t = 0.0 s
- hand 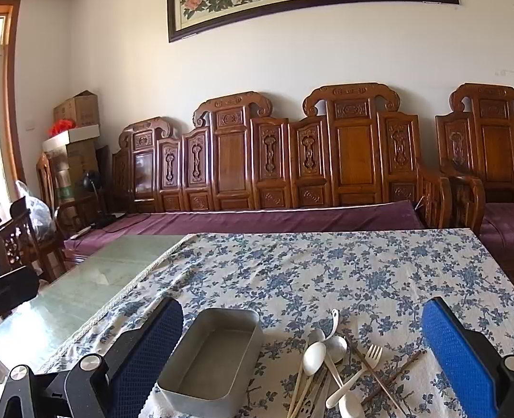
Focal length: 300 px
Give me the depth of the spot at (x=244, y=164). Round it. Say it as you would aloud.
sixty-seven inches
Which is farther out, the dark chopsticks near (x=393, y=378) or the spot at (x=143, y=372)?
the dark chopsticks near (x=393, y=378)
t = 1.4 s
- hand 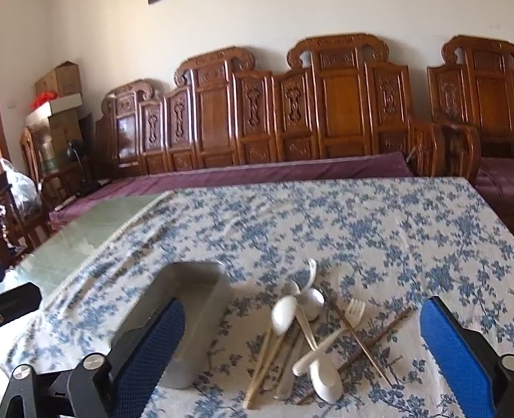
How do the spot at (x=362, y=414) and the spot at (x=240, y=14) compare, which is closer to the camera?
the spot at (x=362, y=414)
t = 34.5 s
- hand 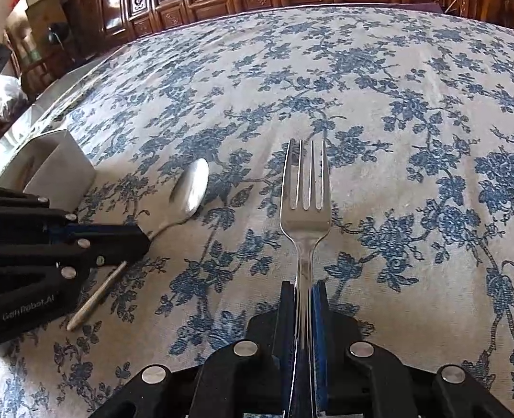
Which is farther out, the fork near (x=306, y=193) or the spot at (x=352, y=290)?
the fork near (x=306, y=193)
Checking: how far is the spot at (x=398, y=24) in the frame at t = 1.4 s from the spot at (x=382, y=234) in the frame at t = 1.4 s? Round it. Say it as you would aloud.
fifty inches
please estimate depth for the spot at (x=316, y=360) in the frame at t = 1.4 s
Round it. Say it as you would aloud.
twelve inches
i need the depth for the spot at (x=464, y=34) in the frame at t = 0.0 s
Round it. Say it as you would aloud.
forty-four inches
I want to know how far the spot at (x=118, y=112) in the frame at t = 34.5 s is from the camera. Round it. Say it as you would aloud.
fourteen inches
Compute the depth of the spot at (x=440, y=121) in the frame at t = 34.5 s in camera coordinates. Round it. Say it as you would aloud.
seven inches
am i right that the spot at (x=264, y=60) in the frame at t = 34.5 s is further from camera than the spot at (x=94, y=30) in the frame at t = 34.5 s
no
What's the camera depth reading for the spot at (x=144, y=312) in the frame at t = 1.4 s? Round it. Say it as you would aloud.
sixteen inches
